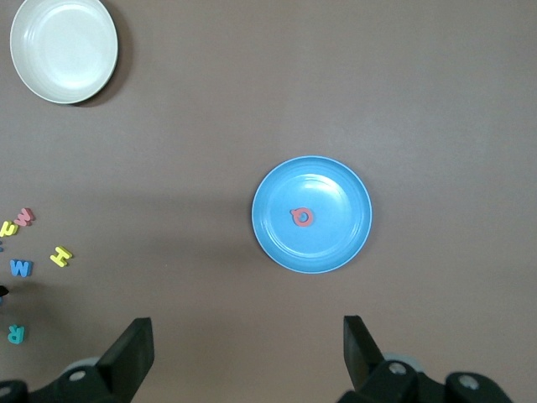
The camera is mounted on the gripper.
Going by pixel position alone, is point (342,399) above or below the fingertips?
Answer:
below
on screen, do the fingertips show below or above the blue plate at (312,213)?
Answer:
below
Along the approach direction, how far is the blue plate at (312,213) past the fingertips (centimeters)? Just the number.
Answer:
39
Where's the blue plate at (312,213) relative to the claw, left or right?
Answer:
right
